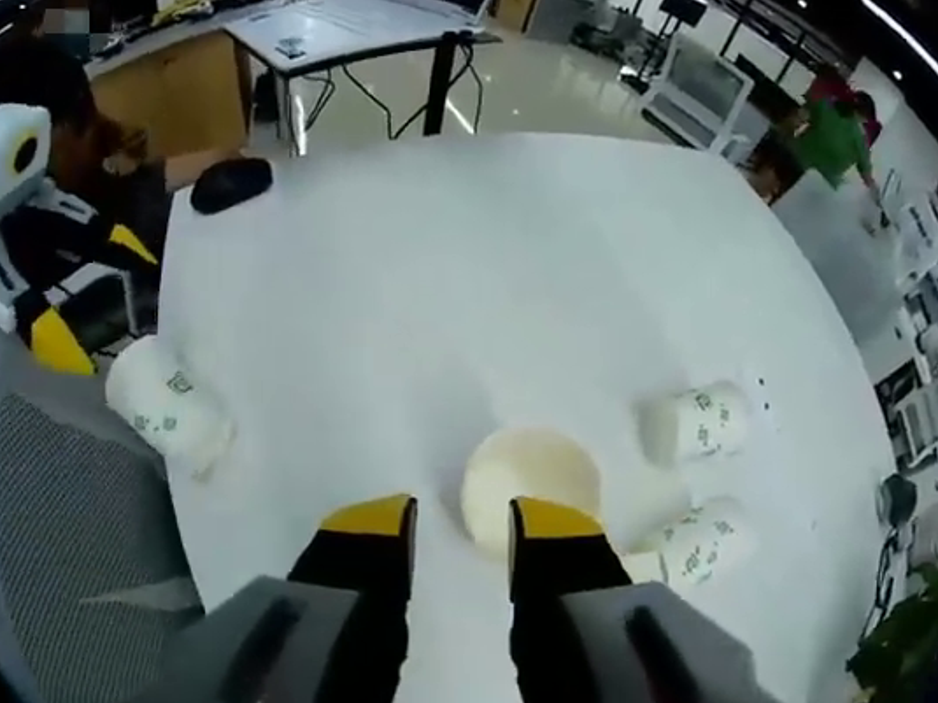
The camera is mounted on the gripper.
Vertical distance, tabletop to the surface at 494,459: 3.8 inches.
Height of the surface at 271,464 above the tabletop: 0.0 inches.
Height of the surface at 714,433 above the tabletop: 2.3 inches.
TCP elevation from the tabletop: 5.1 inches.
